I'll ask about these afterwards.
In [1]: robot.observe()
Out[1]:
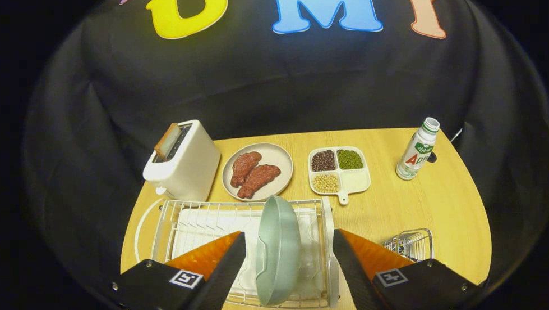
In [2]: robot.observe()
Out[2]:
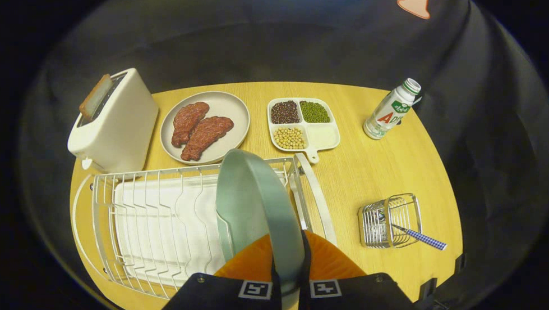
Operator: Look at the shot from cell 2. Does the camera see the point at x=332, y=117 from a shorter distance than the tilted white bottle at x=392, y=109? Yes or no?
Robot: no
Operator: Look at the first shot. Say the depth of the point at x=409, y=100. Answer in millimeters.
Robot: 538mm
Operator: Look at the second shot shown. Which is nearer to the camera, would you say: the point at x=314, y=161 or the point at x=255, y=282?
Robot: the point at x=255, y=282
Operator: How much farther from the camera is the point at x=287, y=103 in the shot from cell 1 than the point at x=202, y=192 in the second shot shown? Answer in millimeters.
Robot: 309mm
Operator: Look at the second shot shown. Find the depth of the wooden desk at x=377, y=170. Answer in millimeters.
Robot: 373mm
